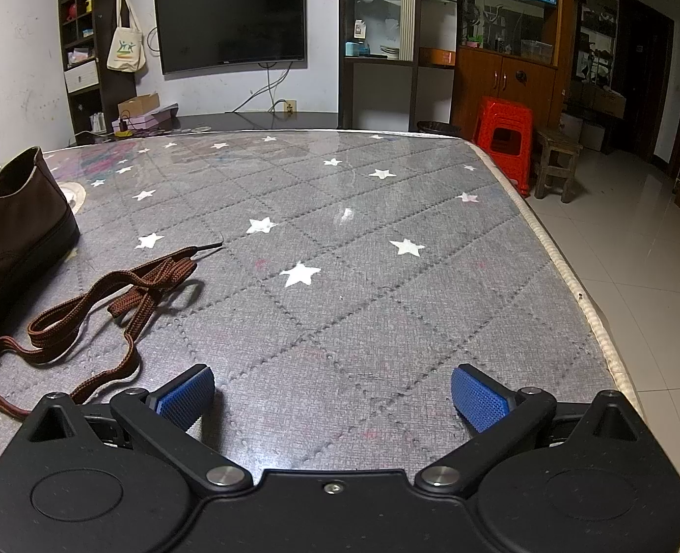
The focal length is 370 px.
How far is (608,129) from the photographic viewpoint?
290.5 centimetres

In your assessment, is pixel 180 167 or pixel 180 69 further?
pixel 180 69

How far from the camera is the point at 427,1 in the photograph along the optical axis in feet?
4.933

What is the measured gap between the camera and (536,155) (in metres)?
1.838

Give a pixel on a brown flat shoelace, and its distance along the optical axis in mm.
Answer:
[130, 301], 178 mm

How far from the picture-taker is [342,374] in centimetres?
15.5

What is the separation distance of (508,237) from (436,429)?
175mm

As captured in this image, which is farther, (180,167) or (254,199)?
(180,167)

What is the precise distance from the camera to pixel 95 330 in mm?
168

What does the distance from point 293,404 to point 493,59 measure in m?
2.268

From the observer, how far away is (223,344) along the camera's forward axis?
6.59 inches

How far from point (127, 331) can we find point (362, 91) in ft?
6.699

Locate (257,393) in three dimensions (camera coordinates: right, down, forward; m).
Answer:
(-0.035, 0.049, 0.146)

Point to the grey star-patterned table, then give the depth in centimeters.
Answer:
(359, 272), 21.4 centimeters

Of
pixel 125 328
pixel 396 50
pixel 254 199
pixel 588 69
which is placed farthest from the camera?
pixel 588 69

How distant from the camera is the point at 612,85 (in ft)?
9.128

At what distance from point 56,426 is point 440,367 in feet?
0.493

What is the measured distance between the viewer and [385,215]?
0.273 m

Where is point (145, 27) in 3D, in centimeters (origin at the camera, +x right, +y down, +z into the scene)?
(-131.5, -169.7, 177.7)
